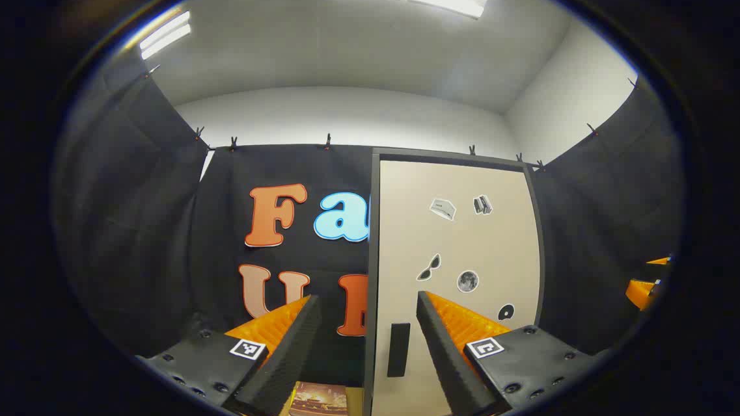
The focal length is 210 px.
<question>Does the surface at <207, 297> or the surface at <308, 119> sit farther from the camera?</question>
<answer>The surface at <308, 119>.</answer>
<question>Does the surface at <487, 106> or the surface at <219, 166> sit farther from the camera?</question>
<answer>The surface at <487, 106>.</answer>
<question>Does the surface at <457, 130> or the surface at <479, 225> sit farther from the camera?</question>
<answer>The surface at <457, 130>.</answer>
